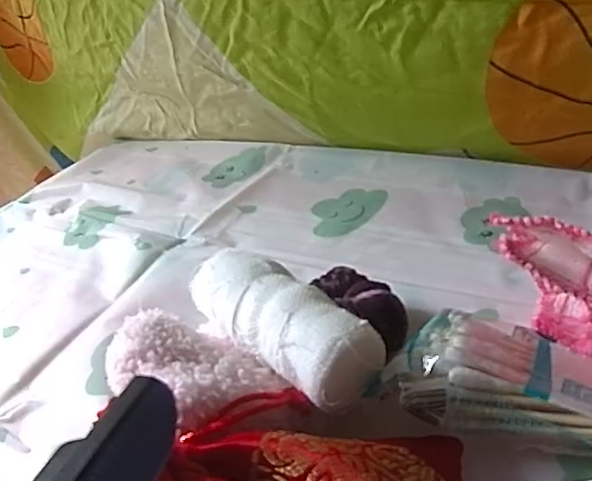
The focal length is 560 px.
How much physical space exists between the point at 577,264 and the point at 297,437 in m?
0.116

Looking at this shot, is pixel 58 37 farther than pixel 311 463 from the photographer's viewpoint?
Yes

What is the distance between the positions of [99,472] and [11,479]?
158mm

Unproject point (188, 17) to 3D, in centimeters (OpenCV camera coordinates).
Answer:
(-8.9, -17.0, 40.5)

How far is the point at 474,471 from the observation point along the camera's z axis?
179 mm

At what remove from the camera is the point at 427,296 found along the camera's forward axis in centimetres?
27.5

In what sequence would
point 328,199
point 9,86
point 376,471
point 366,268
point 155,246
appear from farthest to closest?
1. point 9,86
2. point 328,199
3. point 155,246
4. point 366,268
5. point 376,471

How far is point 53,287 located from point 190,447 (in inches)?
8.53

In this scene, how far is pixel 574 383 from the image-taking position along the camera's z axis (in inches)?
6.49

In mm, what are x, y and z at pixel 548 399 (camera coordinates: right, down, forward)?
(79, 52, 160)

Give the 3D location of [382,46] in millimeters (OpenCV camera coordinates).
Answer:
(55, -129, 349)

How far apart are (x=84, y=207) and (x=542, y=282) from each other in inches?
13.74

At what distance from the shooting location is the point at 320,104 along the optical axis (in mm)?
406

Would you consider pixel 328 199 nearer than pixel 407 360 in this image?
No

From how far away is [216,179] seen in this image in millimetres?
433

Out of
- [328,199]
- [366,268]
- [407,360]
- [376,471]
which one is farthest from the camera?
[328,199]

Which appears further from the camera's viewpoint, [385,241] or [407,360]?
[385,241]

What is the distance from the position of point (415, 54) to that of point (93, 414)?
0.931 feet

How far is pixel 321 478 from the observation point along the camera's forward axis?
0.468 feet

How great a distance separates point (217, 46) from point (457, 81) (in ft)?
0.610

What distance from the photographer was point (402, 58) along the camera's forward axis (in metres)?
0.349

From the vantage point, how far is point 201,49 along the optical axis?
1.371ft

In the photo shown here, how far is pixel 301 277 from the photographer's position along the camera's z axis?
0.305 meters
